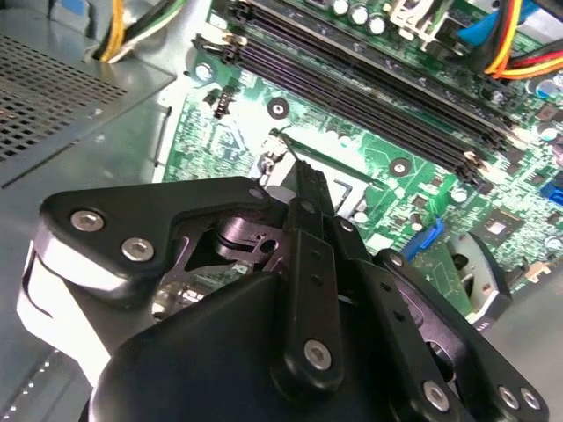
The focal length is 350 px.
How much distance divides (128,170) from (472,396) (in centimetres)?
17.8

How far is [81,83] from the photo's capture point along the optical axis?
0.151 metres

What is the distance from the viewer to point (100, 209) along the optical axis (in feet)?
0.249

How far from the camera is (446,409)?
64 millimetres

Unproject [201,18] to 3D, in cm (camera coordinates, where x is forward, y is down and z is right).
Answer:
(17.7, -9.7, -4.1)

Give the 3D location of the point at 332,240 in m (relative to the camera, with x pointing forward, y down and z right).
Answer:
(0.120, 0.011, 0.018)

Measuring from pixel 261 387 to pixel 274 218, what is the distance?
65 mm

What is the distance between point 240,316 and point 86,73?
0.146 m

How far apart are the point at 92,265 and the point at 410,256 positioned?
0.189 meters

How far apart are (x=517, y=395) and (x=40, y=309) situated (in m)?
0.112

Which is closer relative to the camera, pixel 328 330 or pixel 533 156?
pixel 328 330

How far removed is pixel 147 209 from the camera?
8.3 centimetres

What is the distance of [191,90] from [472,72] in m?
0.142

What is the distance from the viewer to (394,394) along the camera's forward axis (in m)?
0.068

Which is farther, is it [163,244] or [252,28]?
[252,28]

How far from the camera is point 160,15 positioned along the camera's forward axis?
0.529 feet

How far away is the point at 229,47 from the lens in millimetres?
161

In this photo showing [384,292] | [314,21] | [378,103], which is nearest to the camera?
[384,292]

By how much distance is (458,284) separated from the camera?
0.549ft

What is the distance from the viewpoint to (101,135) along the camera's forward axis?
136mm

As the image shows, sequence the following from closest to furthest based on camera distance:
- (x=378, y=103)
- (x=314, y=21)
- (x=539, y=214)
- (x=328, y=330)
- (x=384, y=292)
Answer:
(x=328, y=330)
(x=384, y=292)
(x=314, y=21)
(x=378, y=103)
(x=539, y=214)

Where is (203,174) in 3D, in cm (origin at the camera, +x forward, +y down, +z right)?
(21.8, -2.2, -4.8)
